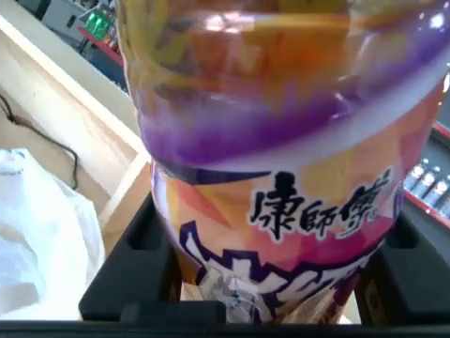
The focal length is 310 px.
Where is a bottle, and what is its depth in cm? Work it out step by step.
Pixel: (423, 186)
Opposite edges: (414, 195), (438, 167)
Size in pixels = √((438 − 414)² + (195 − 167)²) = 37 px
Physical size ≈ 19.6 cm
Distance = focal length × physical size / size in pixels = 310 × 19.6 / 37 = 164.2 cm
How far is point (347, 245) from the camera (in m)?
0.071
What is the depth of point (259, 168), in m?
0.058
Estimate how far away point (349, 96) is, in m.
0.052
